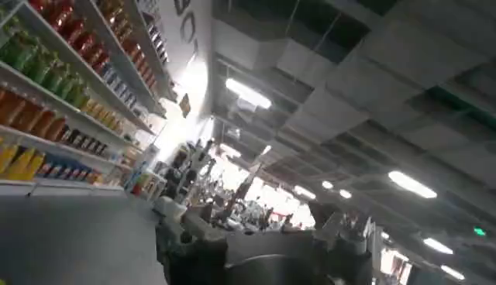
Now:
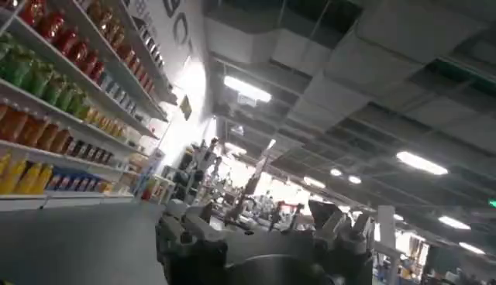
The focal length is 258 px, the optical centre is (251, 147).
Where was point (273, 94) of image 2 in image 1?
[273, 102]
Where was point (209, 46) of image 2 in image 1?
[215, 47]
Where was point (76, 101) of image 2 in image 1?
[76, 90]
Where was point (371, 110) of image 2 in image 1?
[368, 127]
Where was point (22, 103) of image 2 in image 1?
[21, 88]
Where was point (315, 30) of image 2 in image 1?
[320, 44]
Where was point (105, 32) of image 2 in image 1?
[112, 25]
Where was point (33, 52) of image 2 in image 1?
[38, 38]
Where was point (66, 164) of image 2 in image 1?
[59, 152]
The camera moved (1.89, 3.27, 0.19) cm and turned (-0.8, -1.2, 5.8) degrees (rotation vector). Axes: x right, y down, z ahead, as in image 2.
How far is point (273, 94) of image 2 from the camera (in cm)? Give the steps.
Same point in image 1: (273, 102)
Lens distortion: small
Without the rotation = (273, 102) rotated by (0.8, 1.2, -5.8) degrees = (274, 96)
Parallax in y = 96 - 94 = 2 px, too small to triangulate
Depth ~ 738.7 cm
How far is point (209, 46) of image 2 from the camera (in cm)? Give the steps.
Same point in image 1: (215, 47)
Lens distortion: small
Without the rotation = (215, 47) rotated by (0.8, 1.2, -5.8) degrees = (210, 47)
Parallax in x = 210 - 209 = 1 px, too small to triangulate
Depth ~ 620.7 cm
